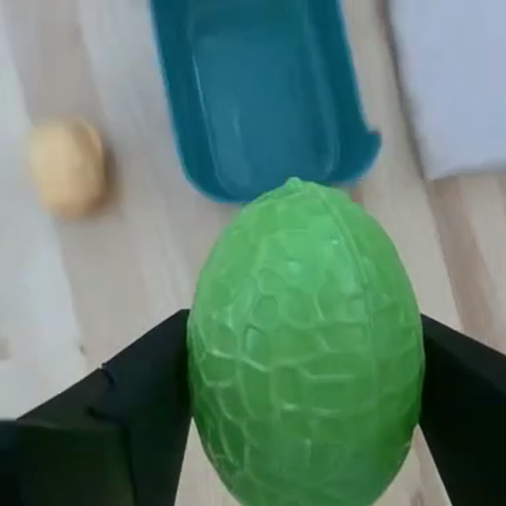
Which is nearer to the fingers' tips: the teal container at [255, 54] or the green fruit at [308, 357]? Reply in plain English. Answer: closer: the green fruit
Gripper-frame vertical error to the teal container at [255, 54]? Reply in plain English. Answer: It's 7.9 cm up.
